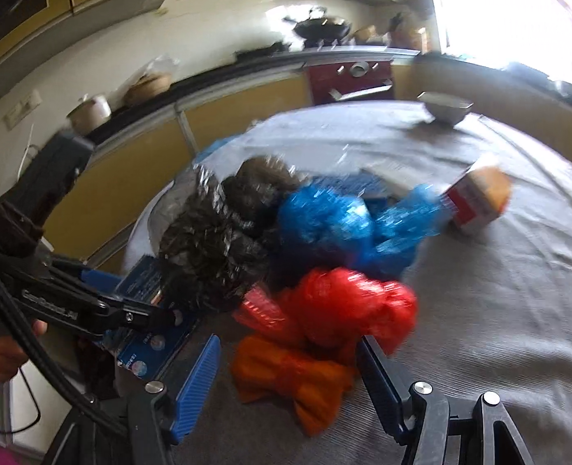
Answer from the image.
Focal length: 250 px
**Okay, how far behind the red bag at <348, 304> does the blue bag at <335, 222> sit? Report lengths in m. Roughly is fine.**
0.04

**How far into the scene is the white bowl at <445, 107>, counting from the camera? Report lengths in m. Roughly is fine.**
0.41

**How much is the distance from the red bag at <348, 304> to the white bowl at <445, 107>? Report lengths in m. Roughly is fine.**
0.52

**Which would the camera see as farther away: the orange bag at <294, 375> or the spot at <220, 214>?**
spot at <220, 214>

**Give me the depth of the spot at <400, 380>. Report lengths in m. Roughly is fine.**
0.07

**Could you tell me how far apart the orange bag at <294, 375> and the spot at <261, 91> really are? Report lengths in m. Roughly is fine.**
0.75

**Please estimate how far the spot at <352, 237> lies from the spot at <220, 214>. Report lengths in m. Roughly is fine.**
0.09

